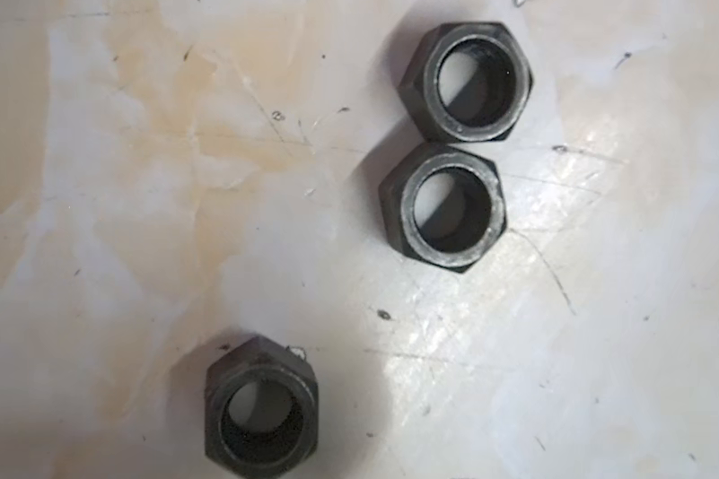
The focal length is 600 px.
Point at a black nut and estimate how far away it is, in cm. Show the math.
Position in the image: (272, 414)
Opposite edges: (206, 408), (317, 412)
Apparent span = sqrt((317 - 206)^2 + (412 - 408)^2) = 111 px
Real span ≈ 2.0 cm
Depth = focal length * real span / apparent span = 600 * 2.0 / 111 = 10.8 cm
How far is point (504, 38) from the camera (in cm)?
10.9
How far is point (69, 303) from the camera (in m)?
0.114
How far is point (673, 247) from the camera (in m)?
0.128
